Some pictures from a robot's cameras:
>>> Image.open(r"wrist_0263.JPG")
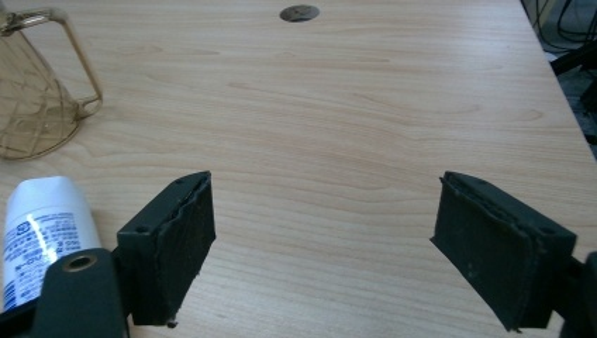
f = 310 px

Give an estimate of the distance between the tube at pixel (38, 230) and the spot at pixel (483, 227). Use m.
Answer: ~0.192 meters
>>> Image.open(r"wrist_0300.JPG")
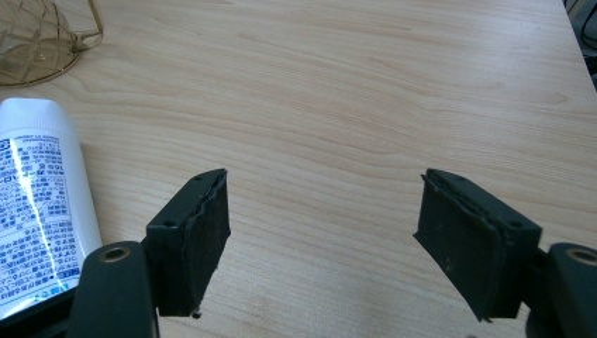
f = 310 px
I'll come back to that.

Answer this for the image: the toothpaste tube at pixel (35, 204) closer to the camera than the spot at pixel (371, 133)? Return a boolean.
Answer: true
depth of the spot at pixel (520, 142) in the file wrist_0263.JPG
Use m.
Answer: ~0.209 meters
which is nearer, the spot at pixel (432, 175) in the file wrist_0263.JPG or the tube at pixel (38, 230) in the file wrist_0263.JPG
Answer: the tube at pixel (38, 230) in the file wrist_0263.JPG
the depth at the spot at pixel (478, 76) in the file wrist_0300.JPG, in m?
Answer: ~0.228 meters
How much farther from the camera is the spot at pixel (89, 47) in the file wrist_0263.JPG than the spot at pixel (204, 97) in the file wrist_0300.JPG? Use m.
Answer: 0.147 meters
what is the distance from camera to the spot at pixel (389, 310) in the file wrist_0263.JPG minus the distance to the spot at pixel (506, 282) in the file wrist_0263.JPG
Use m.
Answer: ~0.076 meters
